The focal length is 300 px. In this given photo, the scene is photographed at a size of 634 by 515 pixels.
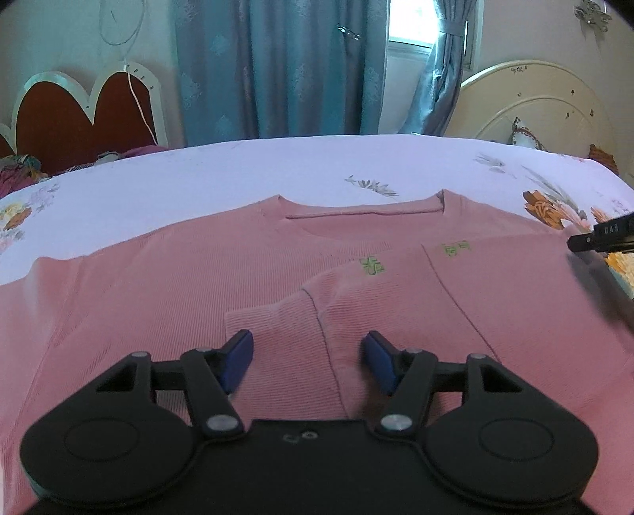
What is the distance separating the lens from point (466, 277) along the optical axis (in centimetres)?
18.4

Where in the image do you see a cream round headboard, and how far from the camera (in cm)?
[535,102], 103.7 cm

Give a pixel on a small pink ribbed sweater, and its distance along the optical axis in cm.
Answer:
(206, 278), 18.7 cm

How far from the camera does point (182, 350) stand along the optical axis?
145 millimetres

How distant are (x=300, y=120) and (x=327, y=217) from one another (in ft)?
3.41

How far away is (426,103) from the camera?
3.528ft

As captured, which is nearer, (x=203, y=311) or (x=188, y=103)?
(x=203, y=311)

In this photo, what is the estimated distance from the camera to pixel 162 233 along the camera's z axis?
0.22 meters

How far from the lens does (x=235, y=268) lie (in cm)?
19.5

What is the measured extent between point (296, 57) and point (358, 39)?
9.95 inches

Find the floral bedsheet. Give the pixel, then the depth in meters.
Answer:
(238,175), 0.315 meters

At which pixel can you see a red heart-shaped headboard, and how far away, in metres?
(80,119), 0.949 metres

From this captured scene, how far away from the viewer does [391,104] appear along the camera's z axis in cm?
113.9

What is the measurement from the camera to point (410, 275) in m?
0.19

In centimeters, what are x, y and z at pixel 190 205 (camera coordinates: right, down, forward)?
(-11.7, -6.1, 26.7)

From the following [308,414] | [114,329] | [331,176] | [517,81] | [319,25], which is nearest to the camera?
[308,414]

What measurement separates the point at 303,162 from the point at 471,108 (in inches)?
49.60

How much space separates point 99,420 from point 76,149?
160.0 cm

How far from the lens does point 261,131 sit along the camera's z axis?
113.1 centimetres

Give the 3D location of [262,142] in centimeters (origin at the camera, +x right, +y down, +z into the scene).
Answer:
(-7.0, -18.0, 39.7)

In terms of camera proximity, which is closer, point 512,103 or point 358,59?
point 358,59
